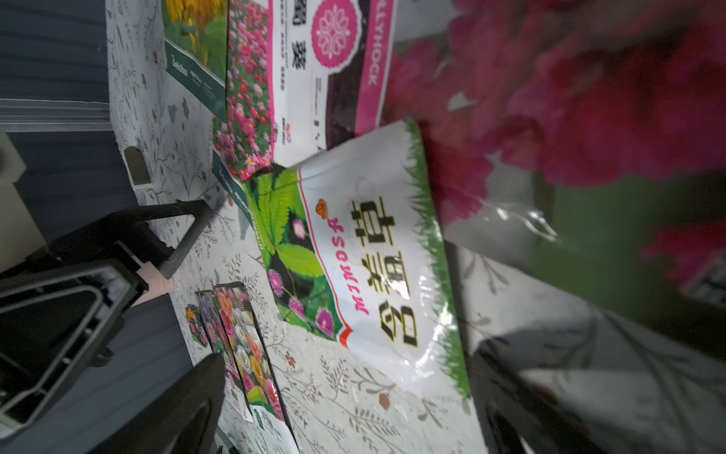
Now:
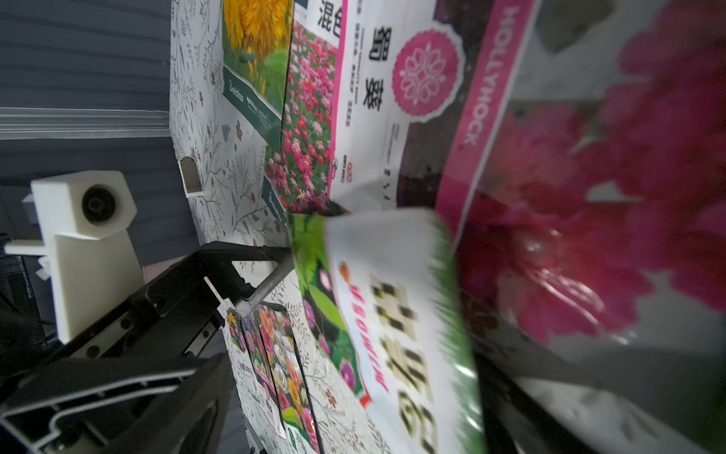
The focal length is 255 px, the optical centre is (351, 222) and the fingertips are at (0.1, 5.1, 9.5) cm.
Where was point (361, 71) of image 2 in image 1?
[288, 37]
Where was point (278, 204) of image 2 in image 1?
[227, 175]
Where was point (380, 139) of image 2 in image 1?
[308, 94]
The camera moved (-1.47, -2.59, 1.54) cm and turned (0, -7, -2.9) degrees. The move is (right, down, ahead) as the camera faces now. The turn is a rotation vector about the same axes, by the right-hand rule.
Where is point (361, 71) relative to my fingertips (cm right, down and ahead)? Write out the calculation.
Match in image 1: (288, 37)
Lens distortion: small, but non-square pixels can throw off triangulation
Depth: about 10.7 cm
Right of the camera: about 0.4 cm
Down from the camera: about -5.9 cm
Offset = (right, down, depth) - fingertips = (0.4, -5.9, 10.7) - (0.1, 5.1, 9.5) = (0.3, -11.0, 1.2) cm
Between the fingers? no
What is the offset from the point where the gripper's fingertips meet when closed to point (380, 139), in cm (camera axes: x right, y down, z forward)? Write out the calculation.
Match in image 1: (308, 94)
Lens distortion: small, but non-square pixels can throw off triangulation
Depth: about 10.7 cm
Right of the camera: about 1.2 cm
Down from the camera: about -3.3 cm
Offset = (right, down, depth) - fingertips = (1.2, -3.3, 10.7) - (0.1, 5.1, 9.5) = (1.1, -8.4, 1.2) cm
Between the fingers? no
